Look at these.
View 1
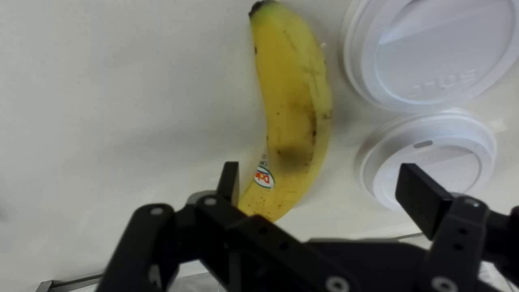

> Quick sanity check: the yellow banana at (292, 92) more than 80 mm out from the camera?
Yep
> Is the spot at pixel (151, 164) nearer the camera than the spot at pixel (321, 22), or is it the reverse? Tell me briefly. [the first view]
It's the spot at pixel (321, 22).
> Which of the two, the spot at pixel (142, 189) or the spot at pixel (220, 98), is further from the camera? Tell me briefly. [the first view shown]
The spot at pixel (142, 189) lies farther out.
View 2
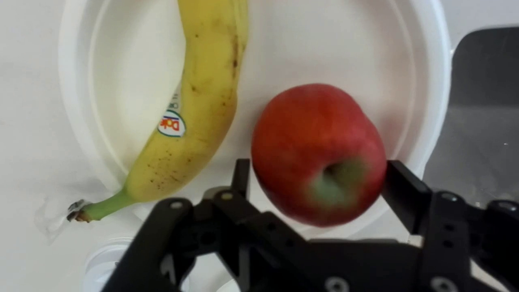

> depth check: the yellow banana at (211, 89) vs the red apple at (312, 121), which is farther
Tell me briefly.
The yellow banana sits farther back.
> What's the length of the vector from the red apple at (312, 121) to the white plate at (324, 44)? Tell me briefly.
Close to 60 mm.
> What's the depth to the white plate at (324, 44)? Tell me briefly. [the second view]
Maybe 171 mm.
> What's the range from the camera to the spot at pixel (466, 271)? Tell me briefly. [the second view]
Depth: 73 mm.
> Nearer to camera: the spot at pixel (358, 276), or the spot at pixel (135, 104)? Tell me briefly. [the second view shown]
The spot at pixel (358, 276) is closest.
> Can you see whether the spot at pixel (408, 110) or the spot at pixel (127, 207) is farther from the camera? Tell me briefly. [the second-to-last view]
The spot at pixel (127, 207) is the farther one.
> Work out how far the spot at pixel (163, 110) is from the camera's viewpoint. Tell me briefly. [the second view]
192 mm.
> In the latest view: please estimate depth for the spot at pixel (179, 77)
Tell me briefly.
183 mm from the camera.
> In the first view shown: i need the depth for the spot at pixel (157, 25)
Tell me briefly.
The camera is 160 mm from the spot at pixel (157, 25).
